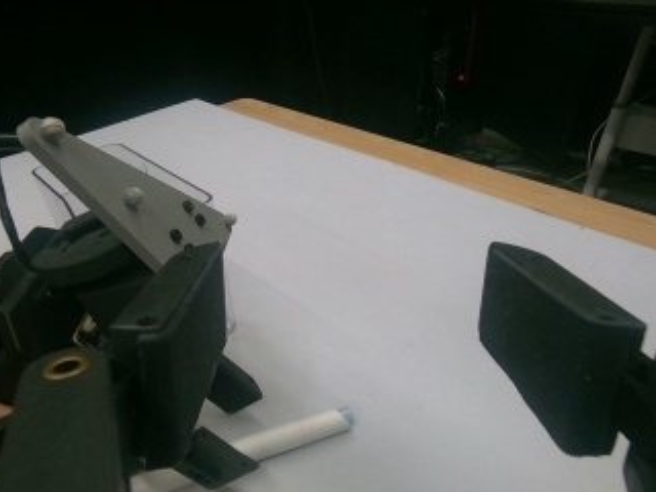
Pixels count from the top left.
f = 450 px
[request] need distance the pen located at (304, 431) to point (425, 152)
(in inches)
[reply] Roughly 17.2 in.
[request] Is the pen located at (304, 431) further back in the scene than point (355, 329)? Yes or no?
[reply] no
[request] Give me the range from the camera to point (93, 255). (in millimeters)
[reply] It's about 146 mm away.
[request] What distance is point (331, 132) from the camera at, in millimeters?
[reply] Roughly 646 mm.
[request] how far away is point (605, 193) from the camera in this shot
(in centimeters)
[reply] The camera is 179.3 cm from point (605, 193).
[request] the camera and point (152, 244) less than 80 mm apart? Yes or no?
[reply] no
